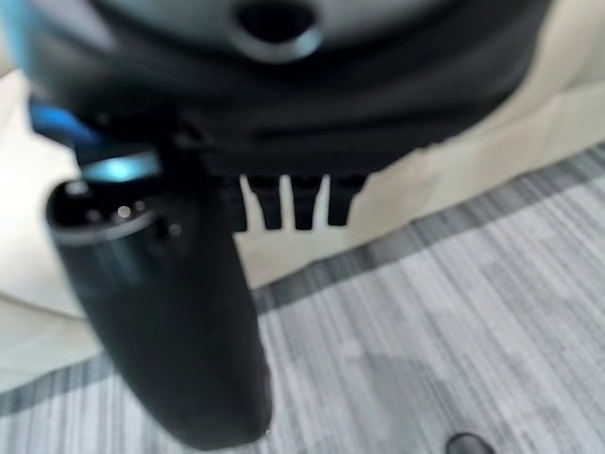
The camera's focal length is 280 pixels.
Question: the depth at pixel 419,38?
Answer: 1.7 in.

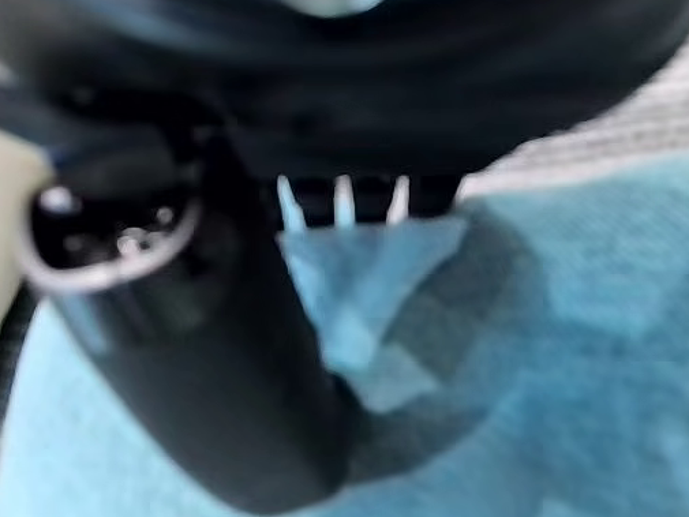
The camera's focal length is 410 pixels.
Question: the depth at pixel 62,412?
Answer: 7.0 in.

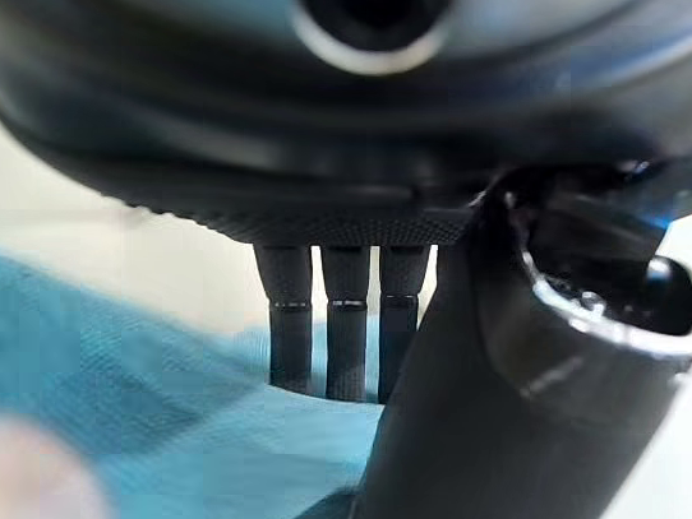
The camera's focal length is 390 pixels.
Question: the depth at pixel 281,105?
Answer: 2.0 in.

